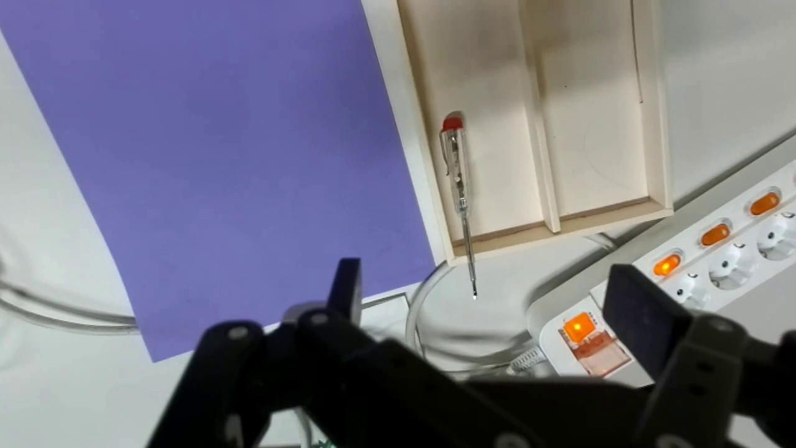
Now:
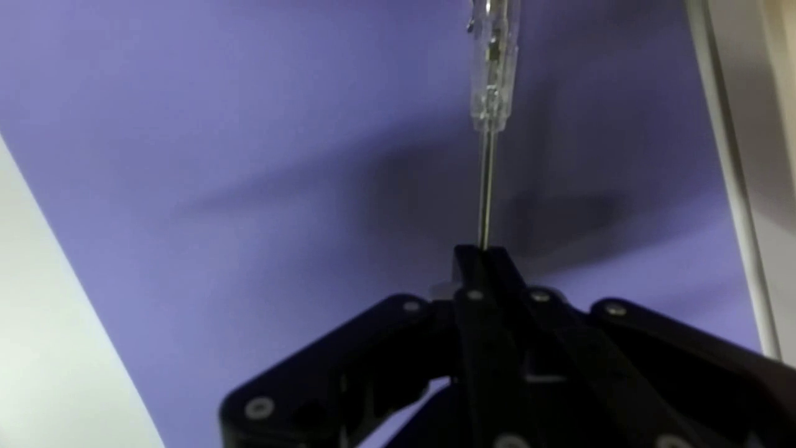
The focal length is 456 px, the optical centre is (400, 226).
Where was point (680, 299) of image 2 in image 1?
[380, 206]
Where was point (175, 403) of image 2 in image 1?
[118, 241]
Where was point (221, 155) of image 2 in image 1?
[141, 114]
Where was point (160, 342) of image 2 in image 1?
[110, 208]
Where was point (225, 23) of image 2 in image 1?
[142, 49]
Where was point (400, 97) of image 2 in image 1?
[232, 92]
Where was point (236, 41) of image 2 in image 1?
[148, 58]
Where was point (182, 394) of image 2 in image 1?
[121, 237]
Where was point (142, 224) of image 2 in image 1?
[101, 146]
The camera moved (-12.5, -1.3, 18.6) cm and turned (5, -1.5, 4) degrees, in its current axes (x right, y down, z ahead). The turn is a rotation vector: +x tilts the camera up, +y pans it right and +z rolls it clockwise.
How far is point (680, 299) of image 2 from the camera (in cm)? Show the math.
Same point in image 1: (380, 206)
Lens distortion: small
With the camera's turn undone = (380, 206) rotated by (-5, 1.5, -4) degrees = (392, 247)
Disparity in x = 392 - 680 = -288 px
Pixels from centre = 392 - 400 = -8 px
Depth = (focal length * move right - pixels from centre * move ahead) / disparity = (456 * (-12.5) - (-8) * 18.6) / (-288) = (-5700 - (-148.8)) / (-288) = -5551.2 / (-288) = 19.3 cm
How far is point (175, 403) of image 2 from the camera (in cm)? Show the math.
Same point in image 1: (118, 241)
Lens distortion: small
With the camera's turn undone = (118, 241) rotated by (-5, 1.5, -4) degrees = (135, 300)
Disparity in y = 300 - 403 = -103 px
Pixels from centre = 300 - 226 = 74 px
Depth = (focal length * move down - pixels from centre * move ahead) / disparity = (456 * (-1.3) - 74 * 18.6) / (-103) = (-592.8 - 1376.4) / (-103) = -1969.2 / (-103) = 19.1 cm
